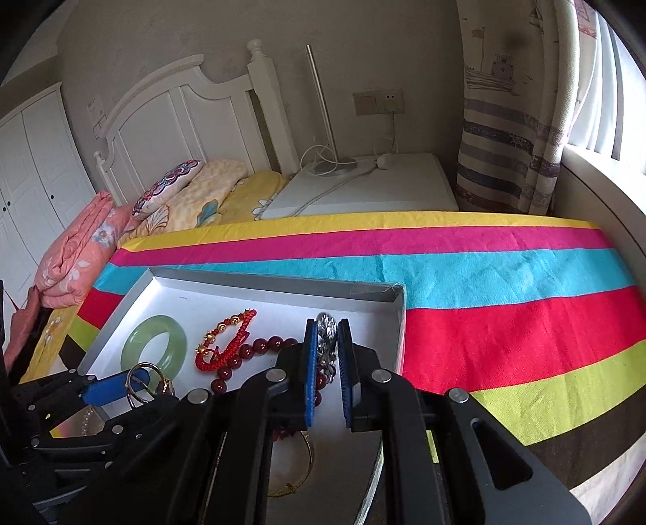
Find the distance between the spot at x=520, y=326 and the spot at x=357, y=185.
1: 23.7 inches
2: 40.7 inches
1

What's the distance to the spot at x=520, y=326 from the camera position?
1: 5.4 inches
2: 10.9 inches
1

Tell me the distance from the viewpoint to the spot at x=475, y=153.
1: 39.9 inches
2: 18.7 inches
2

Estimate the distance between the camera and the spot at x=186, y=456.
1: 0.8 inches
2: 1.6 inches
2

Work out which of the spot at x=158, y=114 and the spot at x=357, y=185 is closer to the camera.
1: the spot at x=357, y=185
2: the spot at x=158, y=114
1

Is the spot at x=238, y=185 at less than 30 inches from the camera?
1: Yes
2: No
2

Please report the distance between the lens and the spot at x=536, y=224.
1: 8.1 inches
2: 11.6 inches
1

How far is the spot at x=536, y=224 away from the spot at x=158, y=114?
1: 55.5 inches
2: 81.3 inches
1

